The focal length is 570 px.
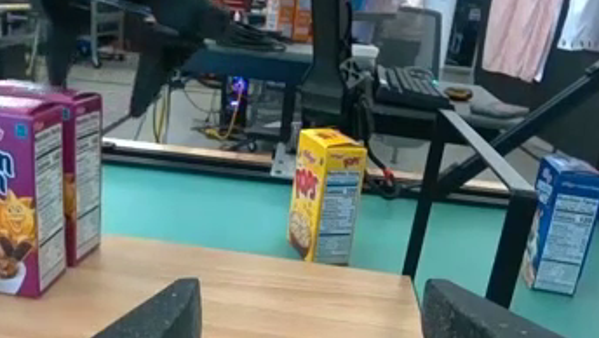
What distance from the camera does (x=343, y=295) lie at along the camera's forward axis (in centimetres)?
40.4

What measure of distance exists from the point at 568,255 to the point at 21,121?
1.579 ft

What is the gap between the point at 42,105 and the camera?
33.9cm

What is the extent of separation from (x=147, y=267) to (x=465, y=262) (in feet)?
1.054

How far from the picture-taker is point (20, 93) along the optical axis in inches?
13.97

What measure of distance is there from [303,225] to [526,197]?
32.7 centimetres

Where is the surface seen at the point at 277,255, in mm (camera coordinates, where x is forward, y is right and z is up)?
(555, -22, -86)

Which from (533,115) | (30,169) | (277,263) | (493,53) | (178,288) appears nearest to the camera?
(178,288)

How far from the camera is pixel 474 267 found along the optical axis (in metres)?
0.561

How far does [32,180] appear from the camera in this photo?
33.2cm

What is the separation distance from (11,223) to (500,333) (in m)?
0.333

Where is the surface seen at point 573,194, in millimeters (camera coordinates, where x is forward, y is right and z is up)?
(525, 247, -24)

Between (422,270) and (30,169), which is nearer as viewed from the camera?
(30,169)

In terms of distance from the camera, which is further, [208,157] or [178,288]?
[208,157]

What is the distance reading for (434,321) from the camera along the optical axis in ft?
0.327

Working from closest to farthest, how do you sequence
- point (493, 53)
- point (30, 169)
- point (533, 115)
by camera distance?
point (30, 169)
point (533, 115)
point (493, 53)

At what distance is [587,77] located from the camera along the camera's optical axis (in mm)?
670

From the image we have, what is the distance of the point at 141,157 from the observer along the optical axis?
0.755 meters

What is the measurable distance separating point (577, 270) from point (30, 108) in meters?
0.492

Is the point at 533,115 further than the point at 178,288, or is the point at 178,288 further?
the point at 533,115

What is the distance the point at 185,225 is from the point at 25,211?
0.254 meters

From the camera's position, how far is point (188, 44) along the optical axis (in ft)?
1.453

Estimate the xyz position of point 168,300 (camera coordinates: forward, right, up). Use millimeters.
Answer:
(91, -22, -22)
